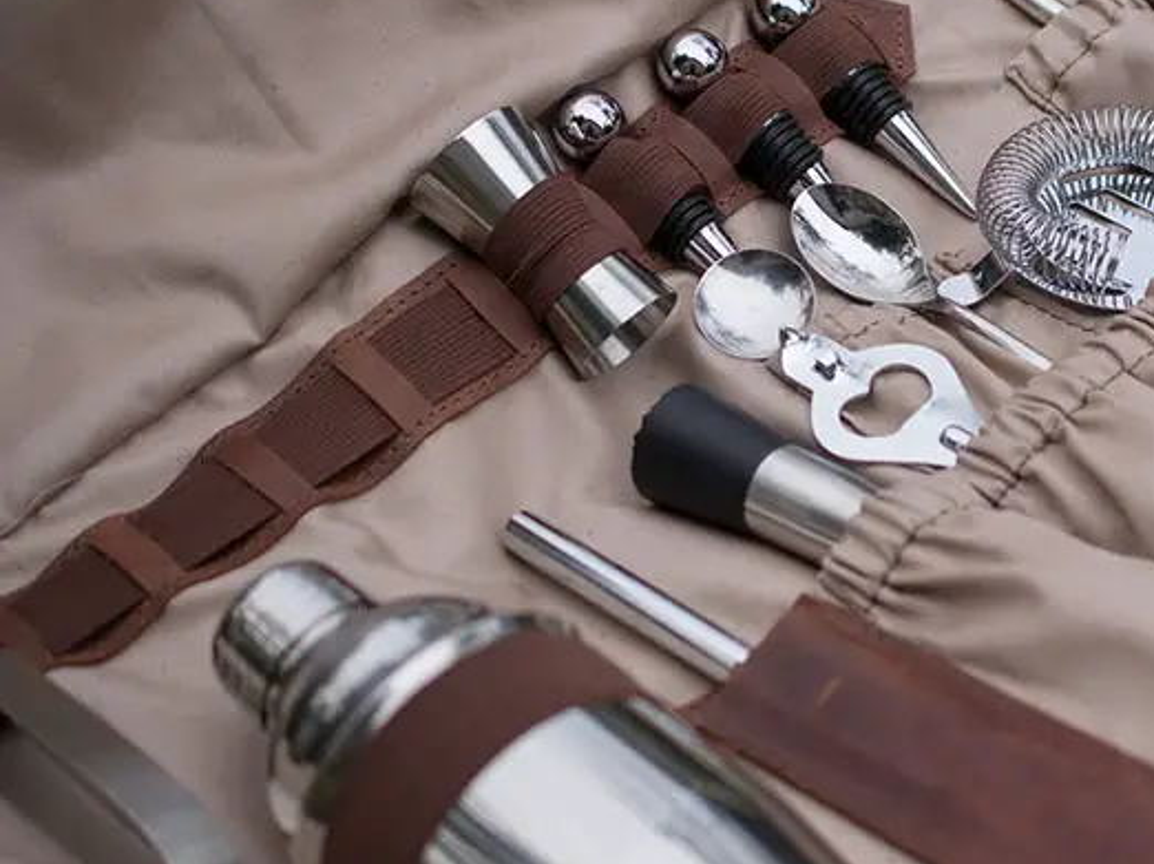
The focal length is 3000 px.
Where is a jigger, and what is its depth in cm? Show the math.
Location: (485, 204)
Endpoints: (452, 142), (640, 348)
Size in pixels = sqrt((640 - 452)**2 + (348 - 142)**2) = 279 px
True size ~ 7.5 cm
Depth = focal length * true size / size in pixels = 3000 * 7.5 / 279 = 80.6 cm
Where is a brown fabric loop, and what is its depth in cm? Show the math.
Location: (553, 241)
Endpoints: (505, 279), (606, 204)
Size in pixels = sqrt((606 - 505)**2 + (279 - 204)**2) = 126 px
True size ~ 3.4 cm
Depth = focal length * true size / size in pixels = 3000 * 3.4 / 126 = 81.0 cm
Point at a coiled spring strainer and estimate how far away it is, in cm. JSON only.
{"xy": [1082, 188], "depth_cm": 83.1}
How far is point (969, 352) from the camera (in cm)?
80.2
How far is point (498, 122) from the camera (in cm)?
82.0
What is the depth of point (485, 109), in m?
0.826
